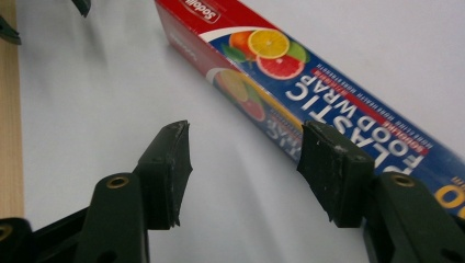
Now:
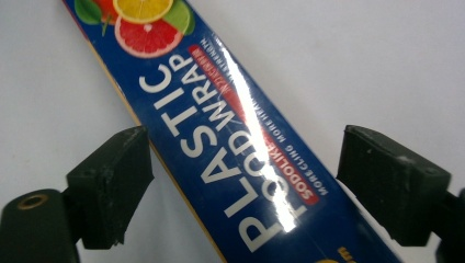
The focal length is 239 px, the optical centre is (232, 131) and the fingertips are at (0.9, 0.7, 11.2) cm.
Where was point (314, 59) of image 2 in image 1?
[368, 73]
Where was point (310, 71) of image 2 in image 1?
[368, 82]
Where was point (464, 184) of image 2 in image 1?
out of view
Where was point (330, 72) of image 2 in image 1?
[383, 81]
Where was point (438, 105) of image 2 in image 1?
out of view
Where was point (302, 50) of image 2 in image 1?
[357, 68]
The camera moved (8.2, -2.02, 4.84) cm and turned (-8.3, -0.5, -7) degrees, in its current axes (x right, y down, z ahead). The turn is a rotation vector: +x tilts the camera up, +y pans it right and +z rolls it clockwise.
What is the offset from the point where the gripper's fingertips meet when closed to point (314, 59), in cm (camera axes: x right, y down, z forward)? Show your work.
In image 1: (368, 73)
Lens distortion: small
With the camera's turn undone = (368, 73) rotated by (8.3, 0.5, 7) degrees = (385, 53)
Parallax in x = 385 - 314 = 71 px
Pixels from centre = 385 - 232 = 153 px
Depth = (focal length · move right - pixels from centre · move ahead) / parallax = (239 · 8.2 - 153 · 4.84) / 71 = (1959.8 - 740.52) / 71 = 1219.28 / 71 = 17.2 cm
Right of the camera = (x - centre x) · depth / focal length = (314 - 232) · 17.2 / 239 = 5.9 cm
Down from the camera = (y - centre y) · depth / focal length = (59 - 131) · 17.2 / 239 = -5.2 cm
From the fingertips = (right, down, depth) - fingertips = (5.9, -5.2, 17.2) - (0.9, 0.7, 11.2) = (5.0, -5.9, 6.0) cm
Is that point where the fingertips would close? no
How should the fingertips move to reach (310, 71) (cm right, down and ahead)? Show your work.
In image 1: (368, 82)
Lens distortion: small
With the camera's turn undone = (368, 82) rotated by (8.3, 0.5, 7) degrees = (383, 62)
Parallax in x = 383 - 310 = 73 px
Pixels from centre = 383 - 232 = 151 px
Depth = (focal length · move right - pixels from centre · move ahead) / parallax = (239 · 8.2 - 151 · 4.84) / 73 = (1959.8 - 730.84) / 73 = 1228.96 / 73 = 16.8 cm
Right of the camera = (x - centre x) · depth / focal length = (310 - 232) · 16.8 / 239 = 5.5 cm
Down from the camera = (y - centre y) · depth / focal length = (71 - 131) · 16.8 / 239 = -4.2 cm
From the fingertips = (right, down, depth) - fingertips = (5.5, -4.2, 16.8) - (0.9, 0.7, 11.2) = (4.6, -4.9, 5.6) cm
Is that point where the fingertips would close? no
